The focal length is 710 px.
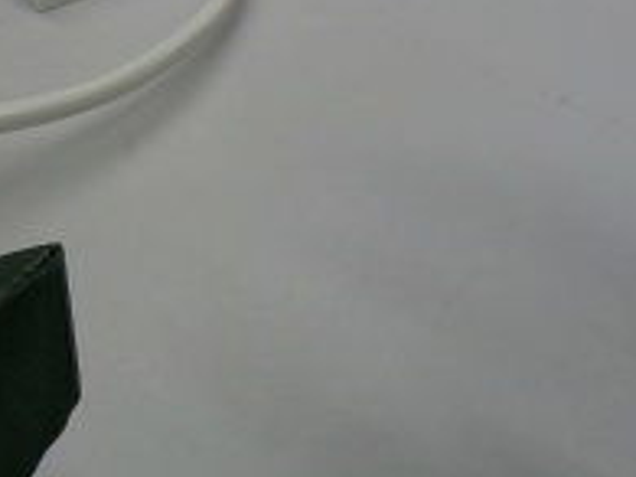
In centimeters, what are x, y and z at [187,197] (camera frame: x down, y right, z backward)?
(-1.0, -3.2, -17.8)

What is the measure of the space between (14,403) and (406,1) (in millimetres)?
185

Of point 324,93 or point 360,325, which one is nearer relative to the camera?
point 360,325

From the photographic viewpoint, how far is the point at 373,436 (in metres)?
0.137

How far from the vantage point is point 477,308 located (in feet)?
0.499

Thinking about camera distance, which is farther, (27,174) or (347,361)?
(27,174)

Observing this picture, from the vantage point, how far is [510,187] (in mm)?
173

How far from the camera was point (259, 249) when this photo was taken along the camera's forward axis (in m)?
0.166

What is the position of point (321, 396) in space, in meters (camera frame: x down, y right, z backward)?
(0.032, 0.001, -0.143)

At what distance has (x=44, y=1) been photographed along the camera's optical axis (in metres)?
0.232

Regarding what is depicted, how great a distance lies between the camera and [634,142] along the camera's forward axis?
17.9 cm

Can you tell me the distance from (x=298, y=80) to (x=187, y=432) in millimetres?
107

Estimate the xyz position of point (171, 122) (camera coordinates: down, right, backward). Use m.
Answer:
(-0.032, -0.040, -0.196)

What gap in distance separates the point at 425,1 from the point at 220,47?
0.219 feet

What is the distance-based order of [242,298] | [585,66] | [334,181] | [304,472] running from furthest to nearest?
[585,66] → [334,181] → [242,298] → [304,472]

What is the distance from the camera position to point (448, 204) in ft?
0.560

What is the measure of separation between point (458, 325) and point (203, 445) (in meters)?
0.057

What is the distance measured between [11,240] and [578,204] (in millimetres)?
137

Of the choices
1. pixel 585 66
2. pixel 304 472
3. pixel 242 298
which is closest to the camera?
pixel 304 472

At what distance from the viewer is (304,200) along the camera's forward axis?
0.175 metres

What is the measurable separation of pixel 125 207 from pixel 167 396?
0.178ft

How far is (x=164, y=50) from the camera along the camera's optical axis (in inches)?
7.80
